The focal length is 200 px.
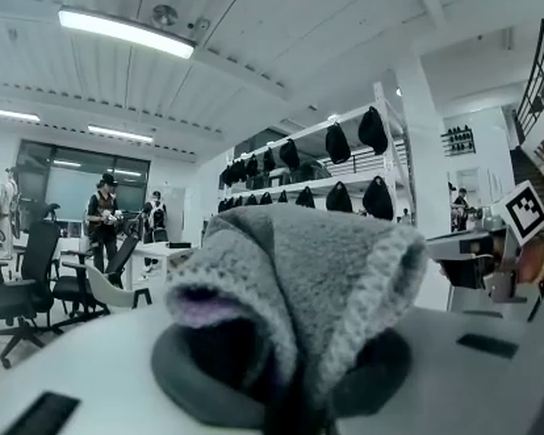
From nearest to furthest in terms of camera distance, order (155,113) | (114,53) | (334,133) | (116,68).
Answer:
(334,133), (114,53), (116,68), (155,113)

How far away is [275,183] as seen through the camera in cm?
197.8

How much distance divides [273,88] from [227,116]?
4.166 ft

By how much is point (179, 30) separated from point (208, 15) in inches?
14.15

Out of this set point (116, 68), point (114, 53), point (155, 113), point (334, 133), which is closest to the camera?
point (334, 133)

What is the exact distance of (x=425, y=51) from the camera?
1124 millimetres

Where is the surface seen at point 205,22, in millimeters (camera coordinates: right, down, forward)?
(-628, -1758, 1239)

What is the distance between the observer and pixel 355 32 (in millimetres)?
1308

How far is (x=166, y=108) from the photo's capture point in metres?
2.761

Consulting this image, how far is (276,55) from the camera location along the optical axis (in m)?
1.720

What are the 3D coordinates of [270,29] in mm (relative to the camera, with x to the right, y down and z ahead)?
(-21, -1758, 1363)

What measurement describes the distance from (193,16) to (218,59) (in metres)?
0.553

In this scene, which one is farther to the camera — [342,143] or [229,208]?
[229,208]

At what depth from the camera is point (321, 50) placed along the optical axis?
1.608 meters

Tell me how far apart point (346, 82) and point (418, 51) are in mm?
845

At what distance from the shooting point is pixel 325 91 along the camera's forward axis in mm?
2034

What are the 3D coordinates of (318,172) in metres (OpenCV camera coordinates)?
(0.388, -0.364, 1.580)

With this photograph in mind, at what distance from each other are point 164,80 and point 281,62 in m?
1.594

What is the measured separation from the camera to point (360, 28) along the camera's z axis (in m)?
1.249

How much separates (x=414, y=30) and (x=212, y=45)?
1997mm

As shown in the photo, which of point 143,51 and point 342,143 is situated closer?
point 342,143

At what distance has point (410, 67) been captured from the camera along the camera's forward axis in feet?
3.722

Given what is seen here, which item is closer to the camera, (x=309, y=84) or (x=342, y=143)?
(x=342, y=143)
